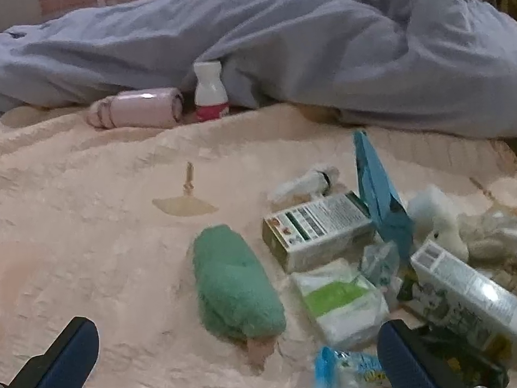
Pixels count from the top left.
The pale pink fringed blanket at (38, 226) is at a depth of 34 centimetres.
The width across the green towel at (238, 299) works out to 5 centimetres.
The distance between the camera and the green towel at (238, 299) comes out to 22 centimetres.
